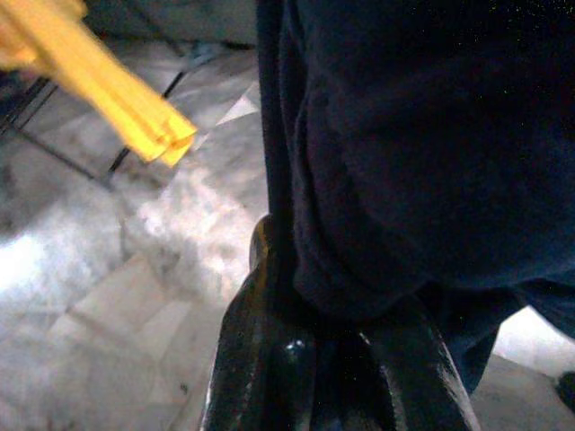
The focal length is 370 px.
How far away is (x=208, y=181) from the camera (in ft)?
3.416

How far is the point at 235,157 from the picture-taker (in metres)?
1.054

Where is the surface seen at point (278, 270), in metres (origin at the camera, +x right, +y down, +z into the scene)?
(-0.002, 0.010, 0.065)

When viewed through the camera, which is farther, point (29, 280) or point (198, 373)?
point (29, 280)

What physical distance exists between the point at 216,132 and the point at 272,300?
1126 millimetres

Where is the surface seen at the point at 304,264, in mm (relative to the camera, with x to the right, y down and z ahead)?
(2, 8, 61)

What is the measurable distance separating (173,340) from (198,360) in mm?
81

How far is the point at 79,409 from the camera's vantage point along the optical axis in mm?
858

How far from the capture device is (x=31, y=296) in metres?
1.054

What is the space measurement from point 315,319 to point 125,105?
0.781 metres

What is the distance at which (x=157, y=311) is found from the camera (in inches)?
35.57

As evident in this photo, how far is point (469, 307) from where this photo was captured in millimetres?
94

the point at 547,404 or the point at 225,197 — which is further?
the point at 225,197

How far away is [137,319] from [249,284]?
0.957m

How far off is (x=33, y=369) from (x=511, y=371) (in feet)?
3.623

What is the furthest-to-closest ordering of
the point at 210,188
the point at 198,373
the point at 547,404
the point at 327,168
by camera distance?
the point at 210,188 > the point at 198,373 > the point at 547,404 > the point at 327,168

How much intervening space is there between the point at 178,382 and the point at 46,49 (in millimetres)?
696

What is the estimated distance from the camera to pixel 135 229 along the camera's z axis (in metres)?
1.048

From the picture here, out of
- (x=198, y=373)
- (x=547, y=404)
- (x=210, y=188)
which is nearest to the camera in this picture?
(x=547, y=404)

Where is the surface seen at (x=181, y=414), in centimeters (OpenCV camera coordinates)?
(-23.8, 43.4, 79.1)

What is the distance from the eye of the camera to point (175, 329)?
868 mm

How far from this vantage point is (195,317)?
0.866 m
